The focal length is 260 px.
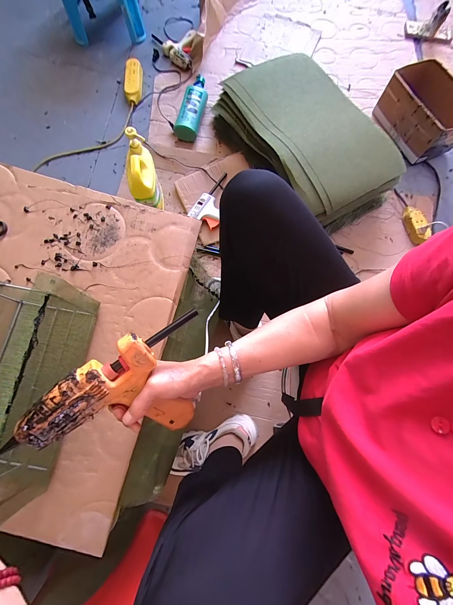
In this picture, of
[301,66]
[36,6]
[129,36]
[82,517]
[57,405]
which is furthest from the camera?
[36,6]

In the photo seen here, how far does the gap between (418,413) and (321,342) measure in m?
0.154

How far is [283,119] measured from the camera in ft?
2.596

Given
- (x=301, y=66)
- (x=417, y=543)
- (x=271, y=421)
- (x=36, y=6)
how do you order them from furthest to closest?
(x=36, y=6), (x=301, y=66), (x=271, y=421), (x=417, y=543)

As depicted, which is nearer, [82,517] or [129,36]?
[82,517]

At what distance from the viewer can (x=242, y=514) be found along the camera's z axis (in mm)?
337

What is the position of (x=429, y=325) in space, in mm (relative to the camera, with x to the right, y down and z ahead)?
(164, 19, 207)

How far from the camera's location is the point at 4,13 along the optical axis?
3.760 ft

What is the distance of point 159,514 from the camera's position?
662 millimetres

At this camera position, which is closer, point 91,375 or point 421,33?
point 91,375

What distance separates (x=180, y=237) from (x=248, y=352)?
257 millimetres

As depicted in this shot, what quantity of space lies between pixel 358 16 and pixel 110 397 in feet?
5.739

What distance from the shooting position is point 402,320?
0.270 metres

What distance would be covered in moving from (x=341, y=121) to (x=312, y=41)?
2.351 ft

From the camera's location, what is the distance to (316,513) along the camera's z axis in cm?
35.6

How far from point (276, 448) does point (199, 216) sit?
2.234ft

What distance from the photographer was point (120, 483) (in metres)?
0.396

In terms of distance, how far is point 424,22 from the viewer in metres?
1.107

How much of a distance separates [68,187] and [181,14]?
3.680ft

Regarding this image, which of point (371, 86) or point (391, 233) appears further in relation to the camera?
point (371, 86)

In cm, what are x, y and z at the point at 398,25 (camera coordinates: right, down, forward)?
(75.2, -120.7, 111.7)

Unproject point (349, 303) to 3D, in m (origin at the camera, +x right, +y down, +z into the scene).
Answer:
(0.154, 0.001, 0.319)

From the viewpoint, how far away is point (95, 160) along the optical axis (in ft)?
3.037
